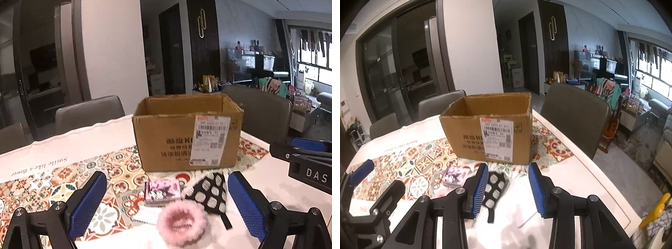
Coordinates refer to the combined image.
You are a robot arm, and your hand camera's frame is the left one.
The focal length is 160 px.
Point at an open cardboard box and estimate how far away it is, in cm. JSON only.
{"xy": [187, 134], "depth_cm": 32.9}
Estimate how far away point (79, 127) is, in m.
0.699
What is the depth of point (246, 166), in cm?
36.5
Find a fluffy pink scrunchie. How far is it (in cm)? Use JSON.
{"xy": [182, 225], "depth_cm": 22.4}
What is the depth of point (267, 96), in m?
0.515
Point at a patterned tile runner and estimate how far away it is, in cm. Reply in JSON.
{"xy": [39, 191], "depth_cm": 31.1}
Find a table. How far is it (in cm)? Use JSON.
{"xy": [286, 180], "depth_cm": 29.1}
